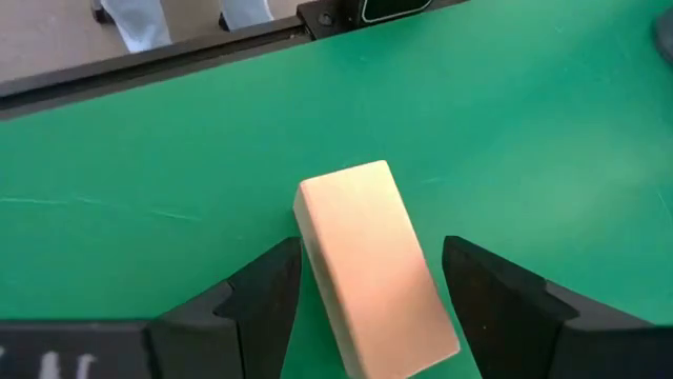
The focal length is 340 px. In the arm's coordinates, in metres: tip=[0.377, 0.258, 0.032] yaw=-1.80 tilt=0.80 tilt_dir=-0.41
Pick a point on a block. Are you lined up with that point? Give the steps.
Block: pixel (386, 312)
Where the gripper would land if it went straight down: (370, 247)
Offset right in the image ≈ 0.003 m
Offset up in the image ≈ -0.020 m
Image right, in the arm's axes = (cos(yaw), sin(yaw)) = (cos(-1.80), sin(-1.80)) = (-0.227, -0.974)
Image up, in the arm's axes = (-sin(yaw), cos(yaw)) = (0.974, -0.227)
Move = offset right · image right + offset up · image up = 0.003 · (-0.227, -0.974) + (-0.020) · (0.974, -0.227) = (-0.020, 0.002) m
Goal = tip + move = (0.377, 0.258) + (-0.020, 0.002) = (0.357, 0.260) m
Length of the move = √((-0.020)² + 0.002²) = 0.02010 m
Lined up (within 0.02 m)? 0.02010 ≥ 0.02, so no
